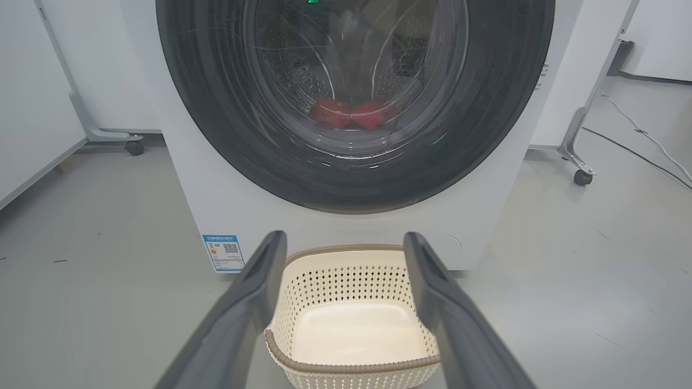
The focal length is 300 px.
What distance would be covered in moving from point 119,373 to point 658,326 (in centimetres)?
103.7

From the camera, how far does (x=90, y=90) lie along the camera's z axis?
990 millimetres

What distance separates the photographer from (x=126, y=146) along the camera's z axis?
1091 millimetres

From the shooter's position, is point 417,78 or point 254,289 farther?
point 417,78

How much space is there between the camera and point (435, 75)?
44.0cm

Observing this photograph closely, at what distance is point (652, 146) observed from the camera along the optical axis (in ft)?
4.28

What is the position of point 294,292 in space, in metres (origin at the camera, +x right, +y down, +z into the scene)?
(-0.094, 0.180, 0.523)

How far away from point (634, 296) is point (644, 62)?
282.3cm

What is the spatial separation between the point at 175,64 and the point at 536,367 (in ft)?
2.38

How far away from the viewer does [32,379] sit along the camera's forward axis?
0.44 m

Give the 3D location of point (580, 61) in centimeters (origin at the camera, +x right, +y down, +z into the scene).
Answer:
(74.6, -42.7, 91.8)

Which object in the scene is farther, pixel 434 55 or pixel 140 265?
pixel 140 265

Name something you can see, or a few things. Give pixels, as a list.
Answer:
- basket (351, 366)

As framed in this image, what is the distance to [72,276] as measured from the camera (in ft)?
2.06

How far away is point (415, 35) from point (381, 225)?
0.31 metres

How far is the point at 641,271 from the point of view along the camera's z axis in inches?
26.74

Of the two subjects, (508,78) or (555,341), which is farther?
(555,341)

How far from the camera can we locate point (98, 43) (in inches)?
35.51
